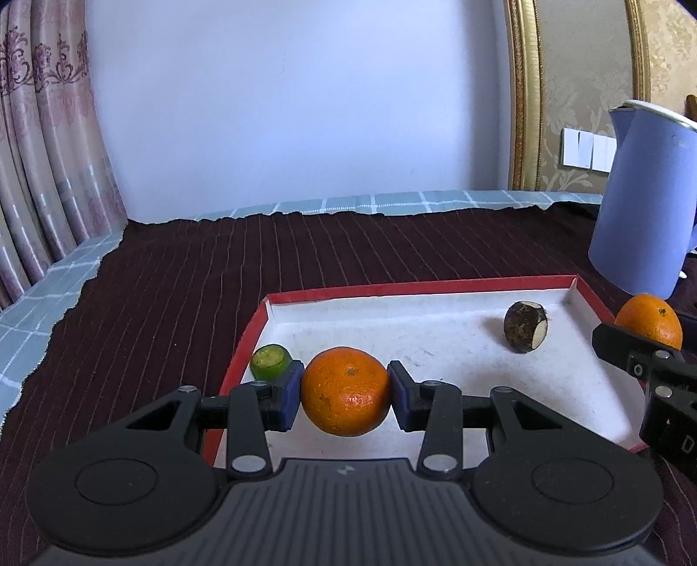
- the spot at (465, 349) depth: 259mm
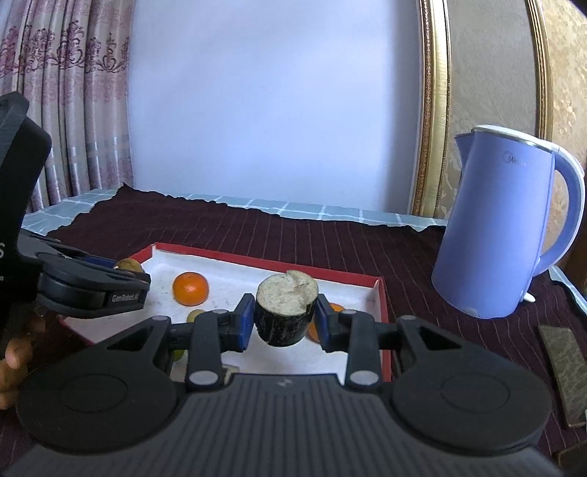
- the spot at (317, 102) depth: 783mm
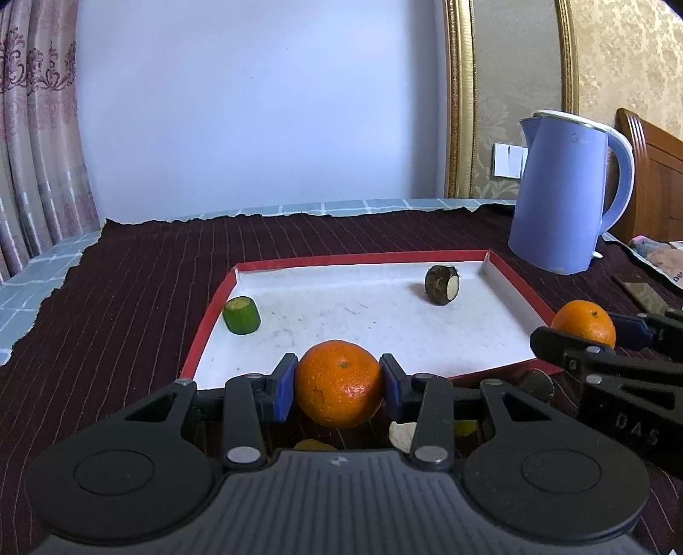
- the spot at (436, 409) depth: 80mm
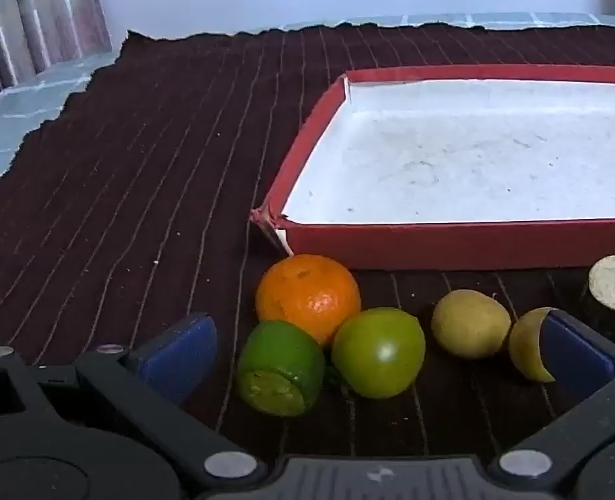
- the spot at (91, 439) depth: 67mm
